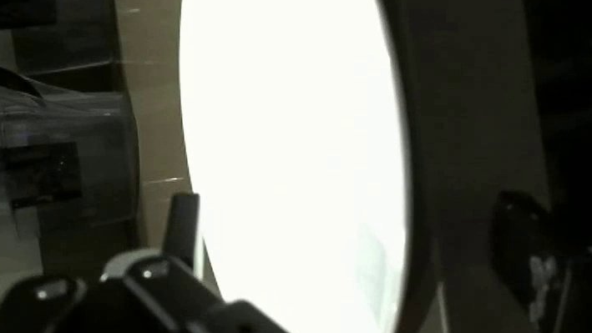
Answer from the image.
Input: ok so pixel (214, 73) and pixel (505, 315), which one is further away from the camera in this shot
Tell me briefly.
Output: Looks like pixel (214, 73).
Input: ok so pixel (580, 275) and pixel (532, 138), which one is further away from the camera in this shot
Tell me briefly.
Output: Looks like pixel (532, 138).
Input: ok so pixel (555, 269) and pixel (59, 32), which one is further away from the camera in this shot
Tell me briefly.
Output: Looks like pixel (59, 32).
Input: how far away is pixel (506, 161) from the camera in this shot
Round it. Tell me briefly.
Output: 0.18 meters or so.
